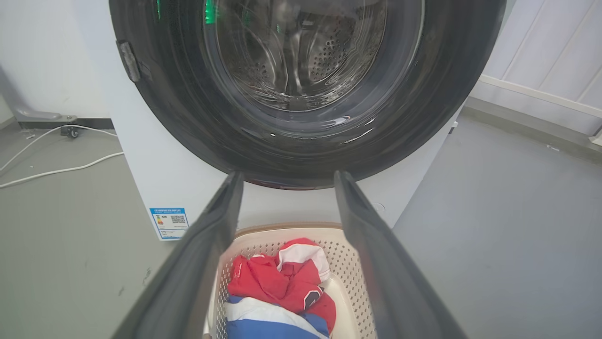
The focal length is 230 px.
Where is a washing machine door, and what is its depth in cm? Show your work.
Position in the image: (188, 118)
Edge pixels: (141, 95), (468, 95)
Apparent size = 468 − 141 = 327 px
Actual size ≈ 47.4 cm
Depth = focal length × actual size ÷ apparent size = 230 × 47.4 ÷ 327 = 33.3 cm
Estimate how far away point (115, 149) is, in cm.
86.1
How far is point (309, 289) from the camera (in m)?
0.443
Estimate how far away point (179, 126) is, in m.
0.336
